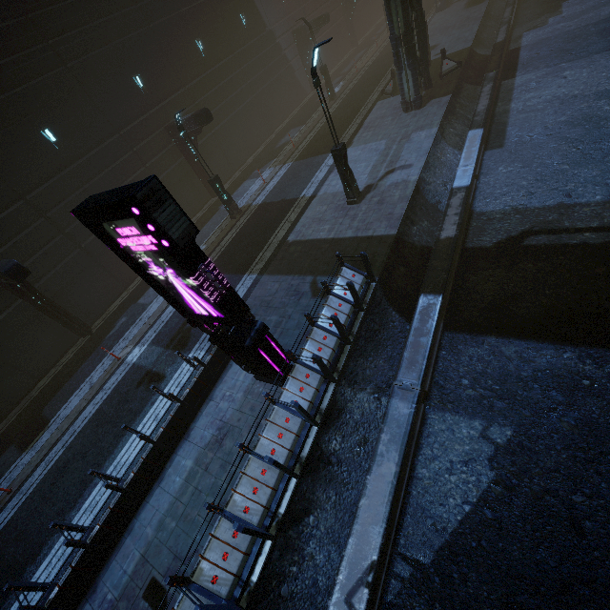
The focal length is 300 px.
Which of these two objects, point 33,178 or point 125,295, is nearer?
point 33,178

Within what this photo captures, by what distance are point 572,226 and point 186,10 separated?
24471mm

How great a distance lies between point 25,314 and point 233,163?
16468 mm

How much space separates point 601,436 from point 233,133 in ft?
84.5

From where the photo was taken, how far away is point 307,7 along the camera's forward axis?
29016 mm

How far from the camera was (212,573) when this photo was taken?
5812 millimetres

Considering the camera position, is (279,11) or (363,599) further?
(279,11)

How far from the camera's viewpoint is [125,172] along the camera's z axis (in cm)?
1692

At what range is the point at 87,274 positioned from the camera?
1597cm

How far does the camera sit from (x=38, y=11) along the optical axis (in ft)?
44.4

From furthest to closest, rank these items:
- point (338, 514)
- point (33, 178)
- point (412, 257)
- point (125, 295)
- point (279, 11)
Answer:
point (279, 11)
point (125, 295)
point (33, 178)
point (412, 257)
point (338, 514)

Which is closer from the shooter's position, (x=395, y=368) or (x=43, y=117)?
(x=395, y=368)

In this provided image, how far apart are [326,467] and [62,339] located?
1515 centimetres

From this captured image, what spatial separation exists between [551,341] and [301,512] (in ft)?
23.8

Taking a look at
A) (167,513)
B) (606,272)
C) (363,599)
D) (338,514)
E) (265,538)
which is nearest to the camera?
(363,599)

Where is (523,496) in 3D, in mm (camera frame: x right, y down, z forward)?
(4298, 3754, 5992)

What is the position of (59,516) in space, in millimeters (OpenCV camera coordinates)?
(-7154, 6154, 8891)

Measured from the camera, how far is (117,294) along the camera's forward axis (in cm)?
1727

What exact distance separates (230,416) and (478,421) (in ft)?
21.1

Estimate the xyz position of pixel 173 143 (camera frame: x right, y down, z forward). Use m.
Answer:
(-8.23, -10.15, 19.16)

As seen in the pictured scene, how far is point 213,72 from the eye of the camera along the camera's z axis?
69.3ft

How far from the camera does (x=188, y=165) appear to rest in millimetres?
20031

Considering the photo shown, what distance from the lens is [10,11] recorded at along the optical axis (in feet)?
42.0
